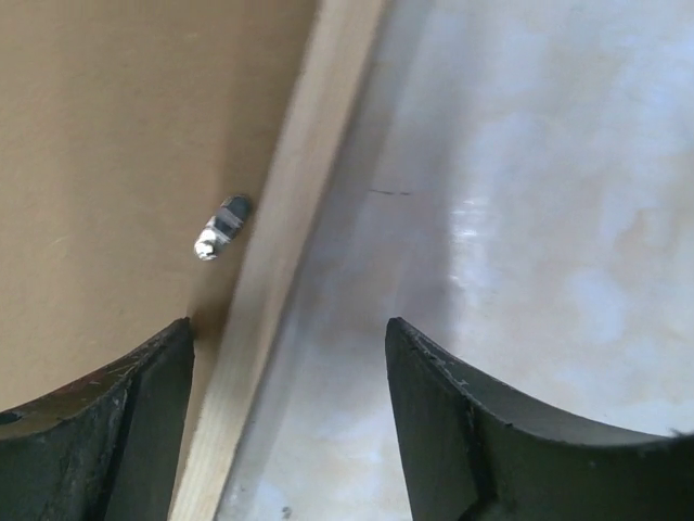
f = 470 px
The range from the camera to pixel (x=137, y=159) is 14.4 cm.
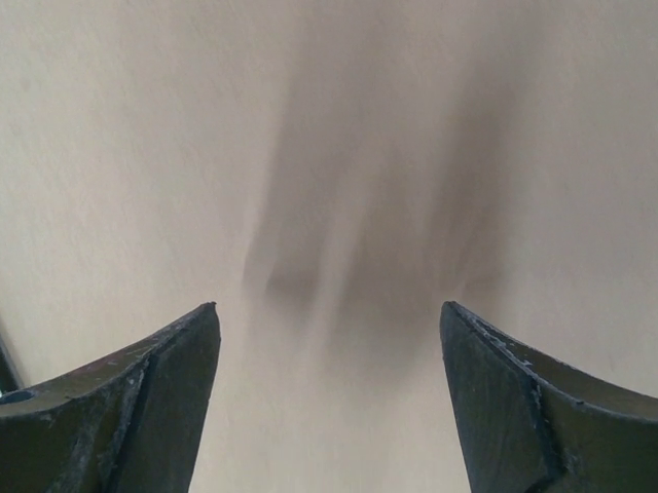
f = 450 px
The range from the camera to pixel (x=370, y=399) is 18.2 cm.
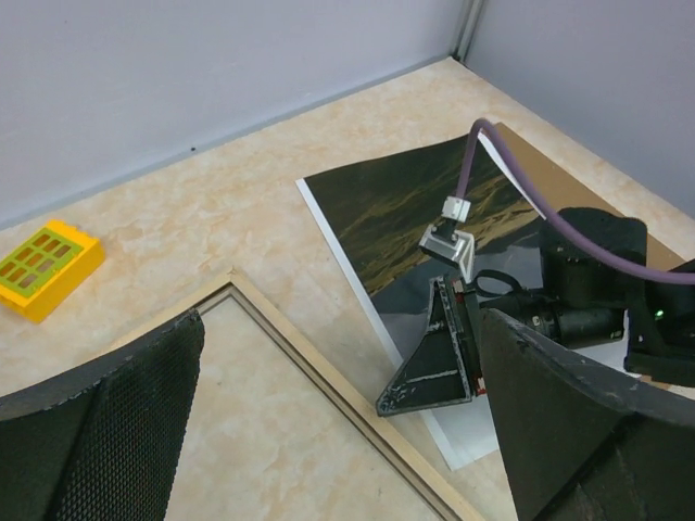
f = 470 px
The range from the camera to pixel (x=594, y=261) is 31.4 cm.
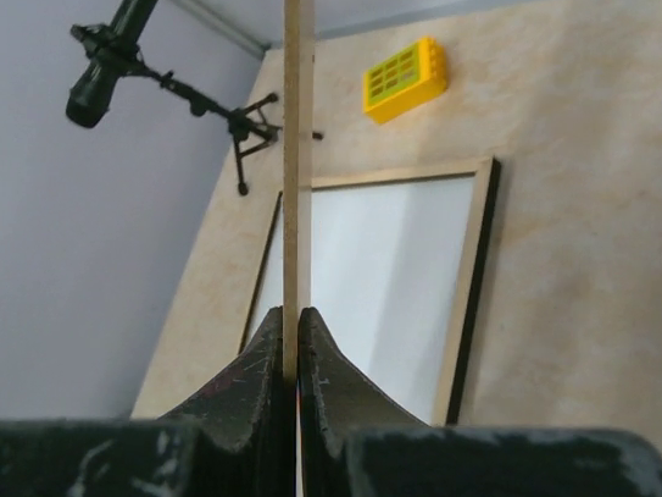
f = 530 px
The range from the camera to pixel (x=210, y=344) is 77.7 cm.
